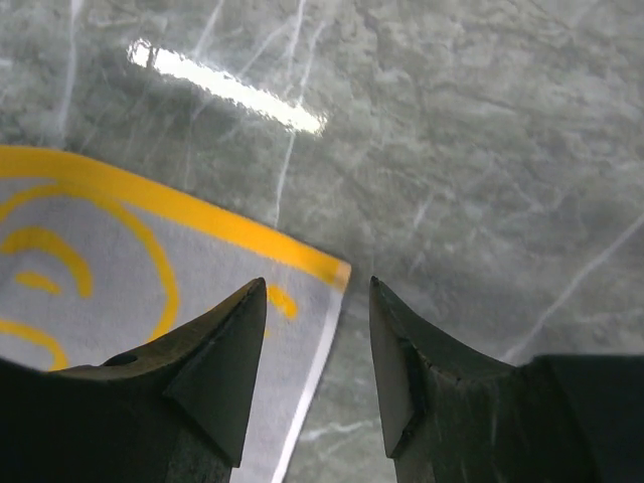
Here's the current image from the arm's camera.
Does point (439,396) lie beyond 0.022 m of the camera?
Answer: yes
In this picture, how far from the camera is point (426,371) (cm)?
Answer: About 6.7 cm from the camera.
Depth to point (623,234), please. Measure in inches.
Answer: The camera is 6.6 in from point (623,234).
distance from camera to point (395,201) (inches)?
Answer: Somewhere near 7.0 in.
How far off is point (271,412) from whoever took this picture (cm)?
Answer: Its depth is about 20.8 cm.
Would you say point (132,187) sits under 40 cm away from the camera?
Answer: yes
